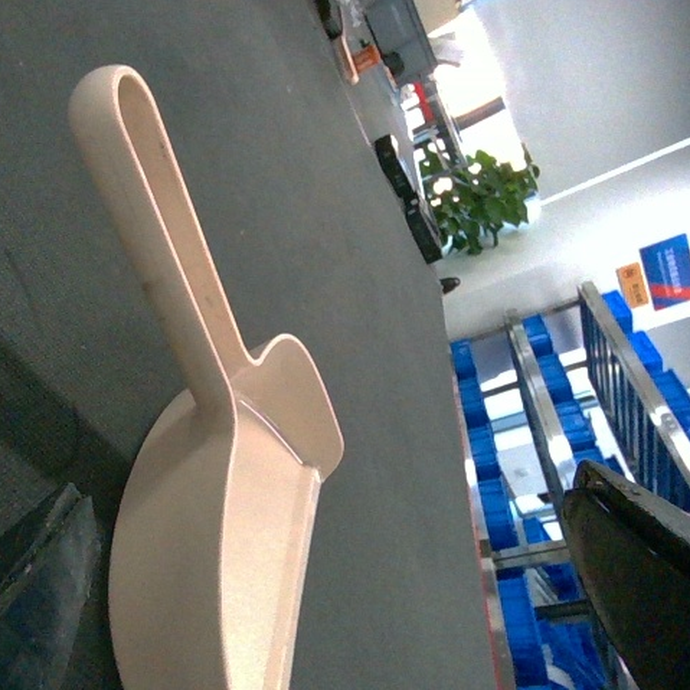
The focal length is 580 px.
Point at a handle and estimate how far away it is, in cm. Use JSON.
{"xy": [114, 114], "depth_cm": 16.1}
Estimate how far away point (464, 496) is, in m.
0.879
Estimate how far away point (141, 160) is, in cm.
19.6
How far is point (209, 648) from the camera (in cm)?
17.1
